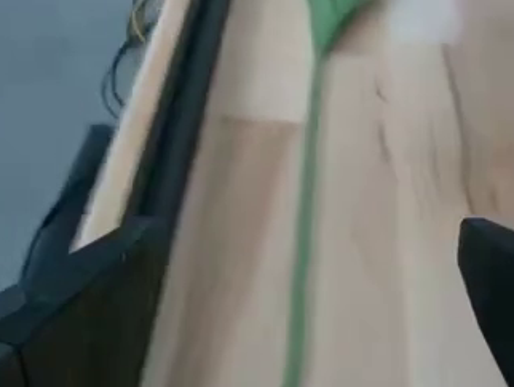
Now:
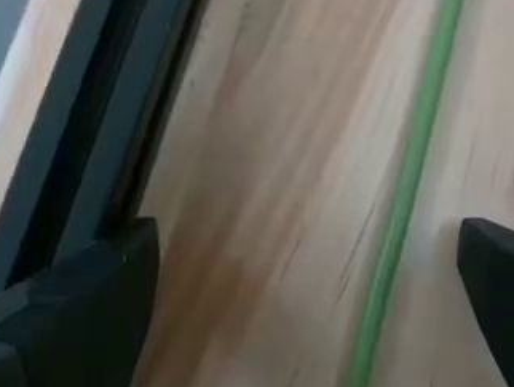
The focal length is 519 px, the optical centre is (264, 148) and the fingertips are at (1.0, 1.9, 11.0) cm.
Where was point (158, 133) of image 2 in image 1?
[173, 240]
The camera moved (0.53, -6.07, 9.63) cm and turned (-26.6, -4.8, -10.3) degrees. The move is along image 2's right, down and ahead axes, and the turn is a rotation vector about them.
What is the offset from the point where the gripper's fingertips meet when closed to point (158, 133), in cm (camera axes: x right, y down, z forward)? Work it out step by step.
Match in image 1: (173, 240)
Lens distortion: small
With the camera's turn undone = (173, 240) rotated by (26.6, 4.8, 10.3) degrees = (223, -19)
Shift in y = -19 - 133 = -152 px
Pixels from centre = -19 - 148 = -167 px
Depth = (focal length × move down - pixels from centre × move ahead) / shift = (519 × (-6.07) - (-167) × 9.63) / (-152) = (-3150.33 - (-1608.21)) / (-152) = -1542.12 / (-152) = 10.1 cm
Right of the camera = (x - centre x) × depth / focal length = (158 - 264) × 10.1 / 519 = -2.1 cm
Down from the camera = (y - centre y) × depth / focal length = (133 - 148) × 10.1 / 519 = -0.3 cm
From the fingertips = (right, down, depth) - fingertips = (-2.1, -0.3, 10.1) - (1.0, 1.9, 11.0) = (-3.1, -2.2, -0.9) cm
Between the fingers? no
